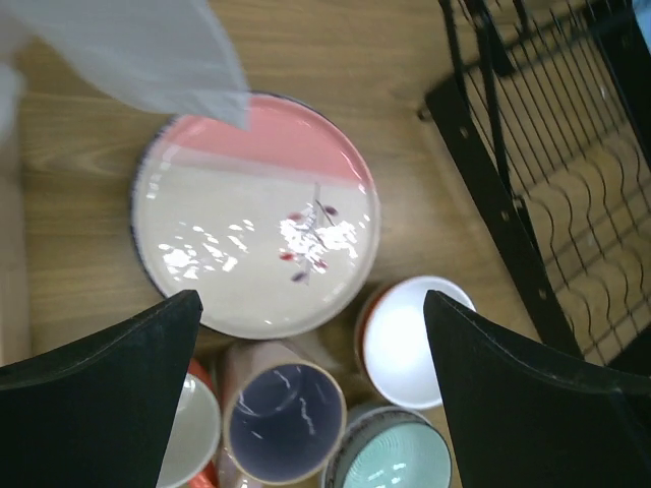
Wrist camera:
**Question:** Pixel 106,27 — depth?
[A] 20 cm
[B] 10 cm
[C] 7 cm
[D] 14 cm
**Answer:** [D] 14 cm

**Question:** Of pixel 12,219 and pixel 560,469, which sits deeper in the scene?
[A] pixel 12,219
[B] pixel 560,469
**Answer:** [A] pixel 12,219

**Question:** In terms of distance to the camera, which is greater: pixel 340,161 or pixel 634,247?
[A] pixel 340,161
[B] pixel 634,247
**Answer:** [B] pixel 634,247

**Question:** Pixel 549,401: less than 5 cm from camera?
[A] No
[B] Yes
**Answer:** [A] No

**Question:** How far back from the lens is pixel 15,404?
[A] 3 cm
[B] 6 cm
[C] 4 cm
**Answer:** [B] 6 cm

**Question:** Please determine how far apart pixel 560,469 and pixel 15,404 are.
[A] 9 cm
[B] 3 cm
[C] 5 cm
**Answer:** [A] 9 cm

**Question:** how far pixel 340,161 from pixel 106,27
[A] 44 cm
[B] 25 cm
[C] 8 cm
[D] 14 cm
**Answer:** [B] 25 cm

